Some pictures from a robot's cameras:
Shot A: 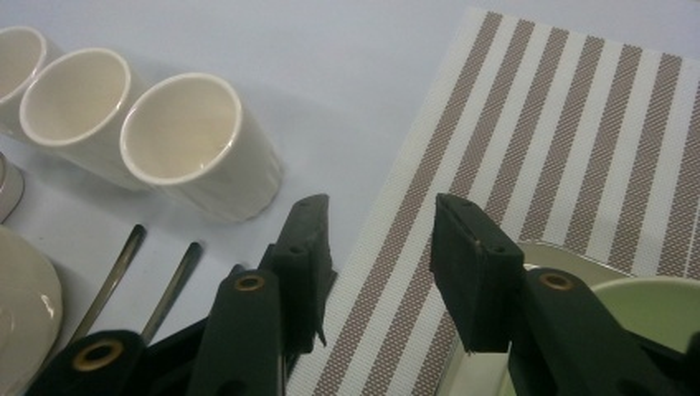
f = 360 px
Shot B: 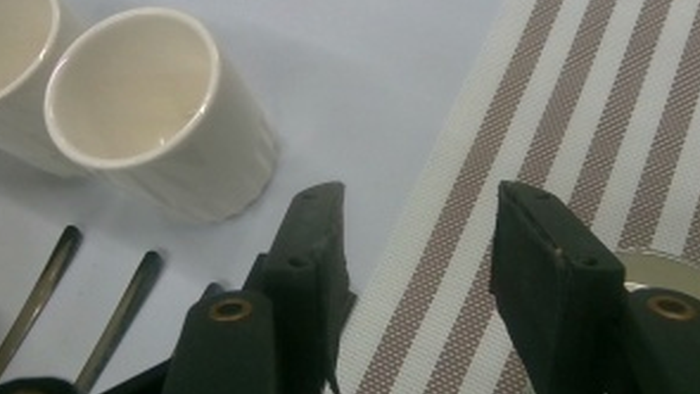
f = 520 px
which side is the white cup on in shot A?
left
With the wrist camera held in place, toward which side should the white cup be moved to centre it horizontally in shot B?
right
